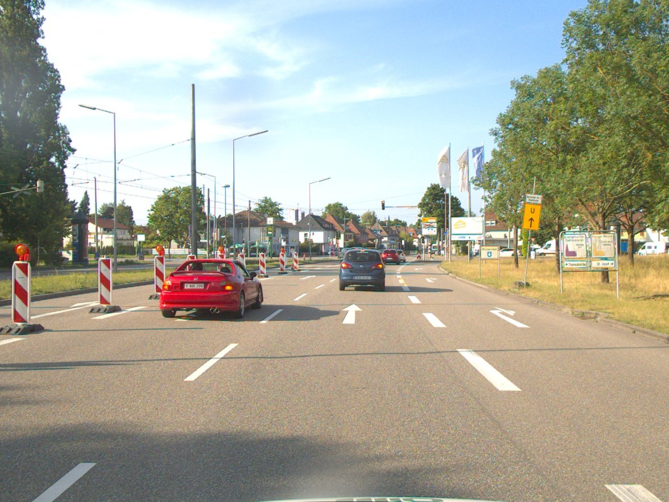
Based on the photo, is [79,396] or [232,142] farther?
[232,142]

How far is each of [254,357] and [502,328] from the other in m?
5.83

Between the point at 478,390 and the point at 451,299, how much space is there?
13424 millimetres

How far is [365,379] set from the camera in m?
7.97

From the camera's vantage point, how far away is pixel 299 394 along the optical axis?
7137mm

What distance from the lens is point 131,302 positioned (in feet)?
61.7

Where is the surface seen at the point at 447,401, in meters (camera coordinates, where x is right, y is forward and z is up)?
(1.16, 6.87, -1.46)

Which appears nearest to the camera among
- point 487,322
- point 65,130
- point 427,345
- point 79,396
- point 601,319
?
point 79,396

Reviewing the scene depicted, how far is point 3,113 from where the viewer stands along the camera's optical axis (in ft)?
232

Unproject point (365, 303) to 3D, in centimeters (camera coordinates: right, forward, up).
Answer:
(86, 1885, -141)

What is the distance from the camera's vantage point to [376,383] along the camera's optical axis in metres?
7.79

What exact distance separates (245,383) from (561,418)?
3.49m

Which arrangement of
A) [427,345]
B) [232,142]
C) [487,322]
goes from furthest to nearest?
[232,142], [487,322], [427,345]

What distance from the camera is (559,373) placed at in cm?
852

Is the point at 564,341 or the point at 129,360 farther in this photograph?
the point at 564,341

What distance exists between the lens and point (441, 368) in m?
8.66

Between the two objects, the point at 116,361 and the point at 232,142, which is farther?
the point at 232,142

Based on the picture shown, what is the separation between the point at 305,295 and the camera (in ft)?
71.8

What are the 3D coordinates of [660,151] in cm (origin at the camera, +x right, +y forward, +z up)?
(910, 1861, 265)

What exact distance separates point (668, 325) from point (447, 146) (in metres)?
52.9

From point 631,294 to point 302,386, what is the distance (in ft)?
59.7

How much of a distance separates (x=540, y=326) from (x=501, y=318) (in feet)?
5.00

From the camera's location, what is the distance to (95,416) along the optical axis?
6.19 m
